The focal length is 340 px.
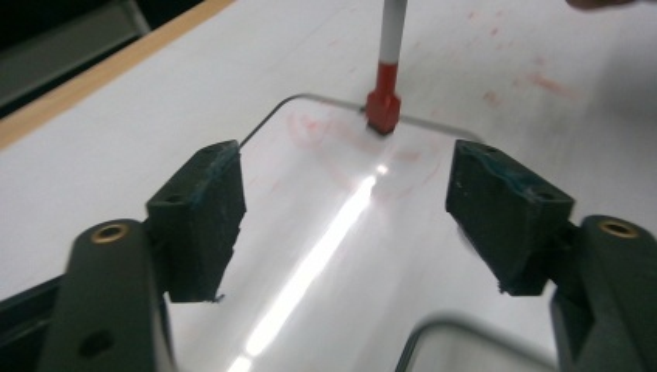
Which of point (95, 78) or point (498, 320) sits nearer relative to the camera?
point (498, 320)

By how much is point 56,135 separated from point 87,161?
6.2 cm

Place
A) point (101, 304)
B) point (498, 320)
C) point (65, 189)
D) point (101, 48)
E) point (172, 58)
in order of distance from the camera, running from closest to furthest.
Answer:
point (101, 304)
point (498, 320)
point (65, 189)
point (172, 58)
point (101, 48)

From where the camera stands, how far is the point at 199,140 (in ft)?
0.872

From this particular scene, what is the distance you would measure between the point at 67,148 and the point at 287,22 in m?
0.254

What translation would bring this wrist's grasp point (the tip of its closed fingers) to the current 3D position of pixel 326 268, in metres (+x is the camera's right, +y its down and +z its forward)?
(-0.006, 0.048, 0.070)

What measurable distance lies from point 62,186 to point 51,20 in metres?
1.470

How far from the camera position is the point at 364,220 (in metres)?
0.193

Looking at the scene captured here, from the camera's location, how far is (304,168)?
0.226m

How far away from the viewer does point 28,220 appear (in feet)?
0.761

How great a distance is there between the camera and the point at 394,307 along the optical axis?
0.160 m

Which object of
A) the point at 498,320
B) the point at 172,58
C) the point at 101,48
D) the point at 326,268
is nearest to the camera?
the point at 498,320

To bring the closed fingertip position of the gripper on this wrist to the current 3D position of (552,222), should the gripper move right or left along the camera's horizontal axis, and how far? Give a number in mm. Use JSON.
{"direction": "right", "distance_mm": 46}

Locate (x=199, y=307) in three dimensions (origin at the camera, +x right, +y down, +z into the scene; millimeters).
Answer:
(-67, 62, 172)

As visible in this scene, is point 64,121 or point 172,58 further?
point 172,58

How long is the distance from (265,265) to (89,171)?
177 mm

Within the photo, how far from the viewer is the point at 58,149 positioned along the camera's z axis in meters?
0.281

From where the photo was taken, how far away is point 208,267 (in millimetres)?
81

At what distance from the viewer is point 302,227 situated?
196 millimetres

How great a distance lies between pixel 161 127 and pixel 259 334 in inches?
7.96

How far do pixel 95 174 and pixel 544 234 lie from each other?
0.952ft

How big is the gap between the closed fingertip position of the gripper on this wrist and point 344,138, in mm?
135

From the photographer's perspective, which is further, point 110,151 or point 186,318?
point 110,151

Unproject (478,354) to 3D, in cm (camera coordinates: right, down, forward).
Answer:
(6.5, 7.3, 14.6)

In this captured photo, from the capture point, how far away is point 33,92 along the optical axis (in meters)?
1.296

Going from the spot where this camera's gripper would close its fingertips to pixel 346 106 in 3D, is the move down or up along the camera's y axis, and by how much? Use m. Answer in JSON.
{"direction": "up", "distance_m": 0.058}

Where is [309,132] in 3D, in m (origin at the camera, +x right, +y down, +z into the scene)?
(-0.014, -0.040, 0.249)
